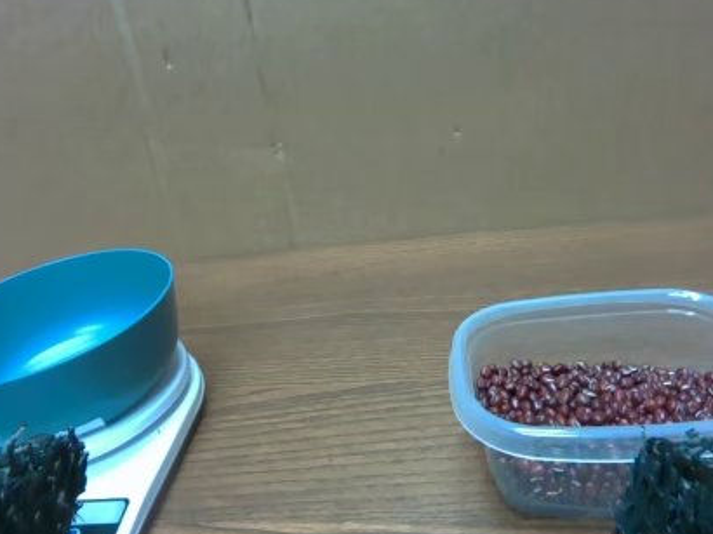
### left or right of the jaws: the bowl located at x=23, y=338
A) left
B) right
A

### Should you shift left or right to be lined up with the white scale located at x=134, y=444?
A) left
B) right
A

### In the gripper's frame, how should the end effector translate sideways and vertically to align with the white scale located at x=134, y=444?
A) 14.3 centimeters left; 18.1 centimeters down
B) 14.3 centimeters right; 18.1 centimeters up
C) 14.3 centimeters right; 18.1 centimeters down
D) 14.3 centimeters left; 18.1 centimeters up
A

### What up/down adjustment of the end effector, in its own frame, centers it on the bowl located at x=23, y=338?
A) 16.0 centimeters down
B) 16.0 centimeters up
A

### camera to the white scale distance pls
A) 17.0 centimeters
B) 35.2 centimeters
B

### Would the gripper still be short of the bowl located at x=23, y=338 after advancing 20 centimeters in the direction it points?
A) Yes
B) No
A

